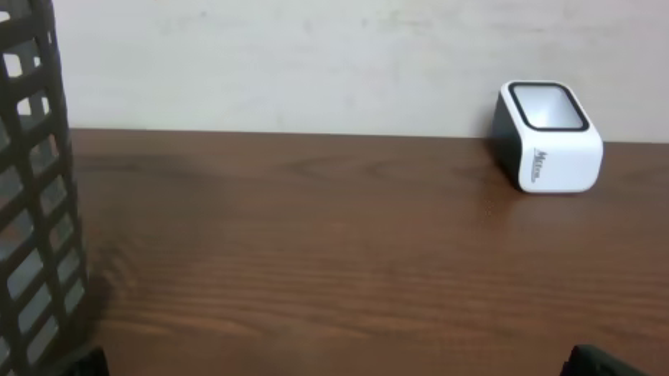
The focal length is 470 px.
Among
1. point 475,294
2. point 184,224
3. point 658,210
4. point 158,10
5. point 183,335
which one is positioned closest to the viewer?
point 183,335

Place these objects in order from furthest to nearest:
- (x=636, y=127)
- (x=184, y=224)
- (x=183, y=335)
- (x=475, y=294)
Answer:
(x=636, y=127) → (x=184, y=224) → (x=475, y=294) → (x=183, y=335)

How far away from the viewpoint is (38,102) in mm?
229

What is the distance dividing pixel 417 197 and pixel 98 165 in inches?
14.00

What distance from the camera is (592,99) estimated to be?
0.594 m

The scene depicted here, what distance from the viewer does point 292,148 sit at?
57.4cm

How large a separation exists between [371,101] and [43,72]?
419mm

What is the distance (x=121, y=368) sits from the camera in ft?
0.944

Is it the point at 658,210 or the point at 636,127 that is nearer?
the point at 658,210

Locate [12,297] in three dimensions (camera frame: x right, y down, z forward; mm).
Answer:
(-156, 53, 222)

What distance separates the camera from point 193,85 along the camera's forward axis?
0.585m

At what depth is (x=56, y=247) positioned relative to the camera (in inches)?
10.02

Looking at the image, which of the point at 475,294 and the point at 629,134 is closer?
the point at 475,294

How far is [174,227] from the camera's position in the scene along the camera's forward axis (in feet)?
1.396

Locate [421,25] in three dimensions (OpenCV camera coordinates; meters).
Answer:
(0.100, -0.188, 0.546)

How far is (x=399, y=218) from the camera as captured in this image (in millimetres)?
448

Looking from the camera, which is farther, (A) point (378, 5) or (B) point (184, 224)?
(A) point (378, 5)

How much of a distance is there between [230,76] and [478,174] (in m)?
0.320

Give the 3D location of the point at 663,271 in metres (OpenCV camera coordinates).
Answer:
(0.279, 0.071, 0.389)

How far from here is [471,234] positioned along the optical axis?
16.85 inches

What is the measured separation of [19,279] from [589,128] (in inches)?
19.76

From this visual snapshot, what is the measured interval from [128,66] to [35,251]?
0.390 meters

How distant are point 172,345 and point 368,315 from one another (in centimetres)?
13.7
